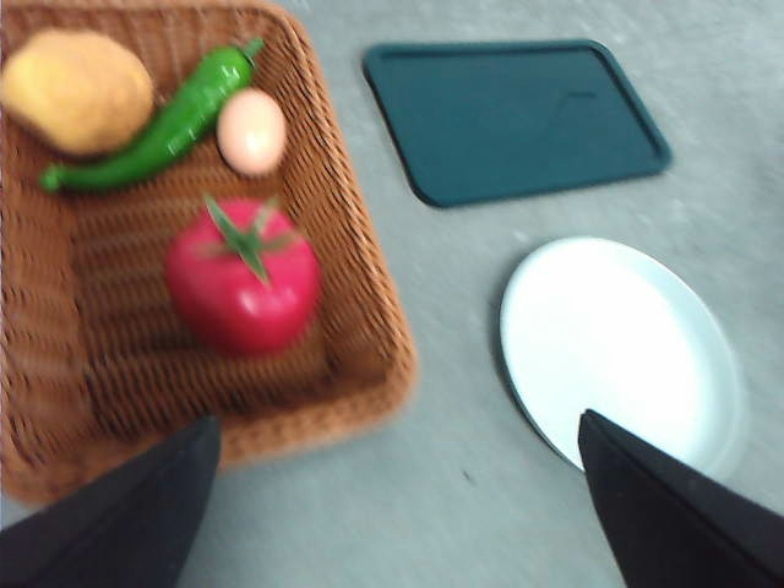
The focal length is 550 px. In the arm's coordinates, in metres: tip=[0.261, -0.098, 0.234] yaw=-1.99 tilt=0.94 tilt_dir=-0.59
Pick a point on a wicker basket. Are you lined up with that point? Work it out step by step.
Wicker basket: at (369, 295)
Where the gripper would land, going straight down: (313, 555)
Error right in the image ~ 0.015 m
Error up in the image ~ 0.127 m
Image right, in the arm's axes = (cos(yaw), sin(yaw)) = (cos(-1.99), sin(-1.99)) = (-0.407, -0.913)
Image up, in the arm's axes = (-sin(yaw), cos(yaw)) = (0.913, -0.407)
Move = error right * image right + error up * image up = 0.015 * (-0.407, -0.913) + 0.127 * (0.913, -0.407) = (0.110, -0.065) m
Target = tip + move = (0.261, -0.098) + (0.110, -0.065) = (0.371, -0.163) m
Distance to move = sqrt(0.110**2 + (-0.065)**2) = 0.128 m
Lined up (within 0.02 m)? 0.128 >= 0.02, so no
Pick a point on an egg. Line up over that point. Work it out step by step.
Egg: at (251, 134)
Where the gripper would land, going straight down: (313, 555)
Error right in the image ~ -0.064 m
Error up in the image ~ 0.234 m
Image right, in the arm's axes = (cos(yaw), sin(yaw)) = (cos(-1.99), sin(-1.99)) = (-0.407, -0.913)
Image up, in the arm's axes = (-sin(yaw), cos(yaw)) = (0.913, -0.407)
Move = error right * image right + error up * image up = -0.064 * (-0.407, -0.913) + 0.234 * (0.913, -0.407) = (0.240, -0.037) m
Target = tip + move = (0.261, -0.098) + (0.240, -0.037) = (0.501, -0.135) m
Distance to move = sqrt(0.240**2 + (-0.037)**2) = 0.243 m
Lined up before moving (within 0.02 m)? 0.243 >= 0.02, so no
